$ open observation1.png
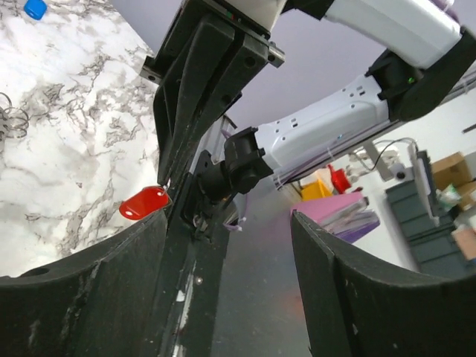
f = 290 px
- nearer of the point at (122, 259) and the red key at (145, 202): The point at (122, 259).
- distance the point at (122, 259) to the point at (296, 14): 0.68 m.
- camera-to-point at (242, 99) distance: 0.76 m.
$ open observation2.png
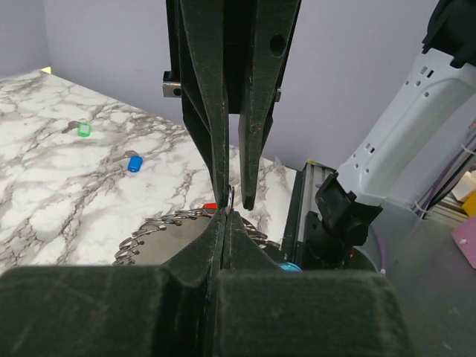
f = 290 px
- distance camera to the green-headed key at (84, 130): 0.59 m.
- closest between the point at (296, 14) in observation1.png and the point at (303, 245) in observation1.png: The point at (303, 245) in observation1.png.
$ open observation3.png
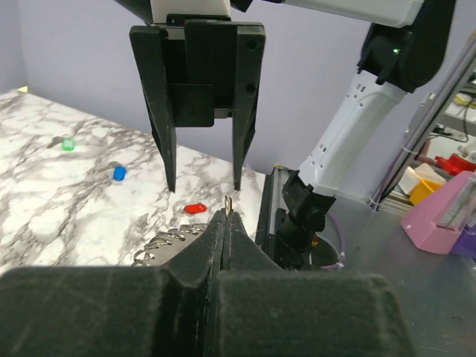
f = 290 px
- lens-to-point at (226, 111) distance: 0.28 m.
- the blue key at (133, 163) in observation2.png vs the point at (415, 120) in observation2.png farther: The blue key at (133, 163) in observation2.png.
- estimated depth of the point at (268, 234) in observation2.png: 0.51 m.
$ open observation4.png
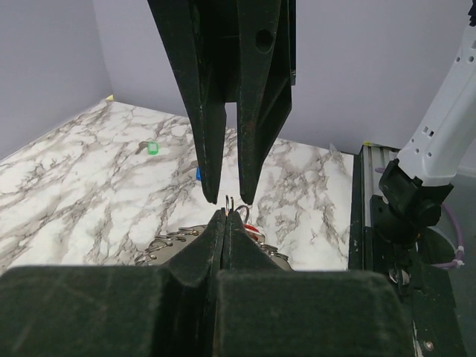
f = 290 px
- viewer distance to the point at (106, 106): 0.82 m.
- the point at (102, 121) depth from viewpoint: 0.75 m.
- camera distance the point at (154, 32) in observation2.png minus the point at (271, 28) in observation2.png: 0.54 m.
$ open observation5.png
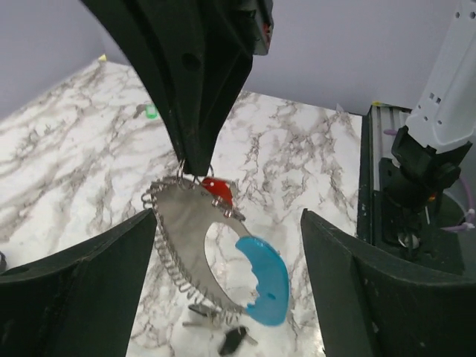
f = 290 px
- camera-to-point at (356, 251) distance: 0.09 m.
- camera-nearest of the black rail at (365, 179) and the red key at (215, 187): The red key.
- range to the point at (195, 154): 0.17 m.
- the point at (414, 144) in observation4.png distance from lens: 0.40 m.
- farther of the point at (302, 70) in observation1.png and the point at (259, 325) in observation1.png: The point at (302, 70) in observation1.png.
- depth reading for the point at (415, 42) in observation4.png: 0.58 m.
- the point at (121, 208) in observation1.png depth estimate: 0.25 m.
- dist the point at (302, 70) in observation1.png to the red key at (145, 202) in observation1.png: 0.60 m.
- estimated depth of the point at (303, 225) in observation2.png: 0.56 m.
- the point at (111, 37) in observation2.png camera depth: 0.71 m.
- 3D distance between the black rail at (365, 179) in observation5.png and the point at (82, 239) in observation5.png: 0.48 m.
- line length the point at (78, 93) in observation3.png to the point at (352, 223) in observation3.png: 0.82 m.
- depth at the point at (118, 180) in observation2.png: 0.51 m.
